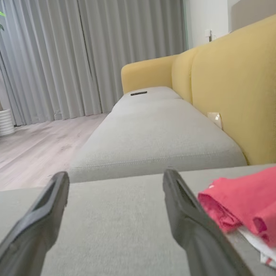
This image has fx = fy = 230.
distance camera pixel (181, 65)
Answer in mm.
2014 millimeters
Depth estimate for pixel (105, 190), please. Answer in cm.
44.0 centimeters
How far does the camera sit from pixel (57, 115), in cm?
404.8 centimeters
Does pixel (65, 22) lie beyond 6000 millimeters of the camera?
no
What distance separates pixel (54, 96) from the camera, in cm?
396.3 centimeters
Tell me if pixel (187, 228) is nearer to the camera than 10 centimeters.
yes
